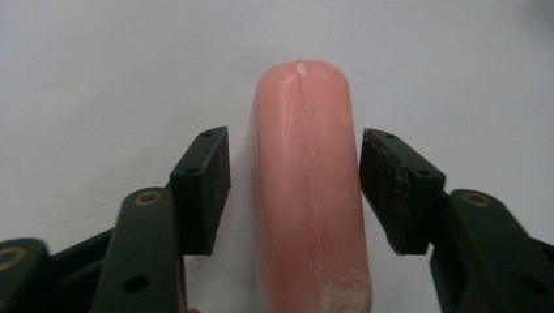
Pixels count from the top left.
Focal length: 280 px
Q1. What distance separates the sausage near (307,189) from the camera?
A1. That's 3.0 in.

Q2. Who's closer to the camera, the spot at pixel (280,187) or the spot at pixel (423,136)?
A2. The spot at pixel (280,187) is the nearer one.

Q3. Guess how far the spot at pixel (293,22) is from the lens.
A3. Looks like 5.6 in.

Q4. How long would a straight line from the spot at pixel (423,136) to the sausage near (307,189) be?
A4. The distance is about 3.8 in.

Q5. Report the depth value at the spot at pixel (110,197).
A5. Its depth is about 4.6 in.

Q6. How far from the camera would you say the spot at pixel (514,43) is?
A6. I'd say 6.4 in.

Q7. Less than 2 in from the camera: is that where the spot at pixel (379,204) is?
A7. no

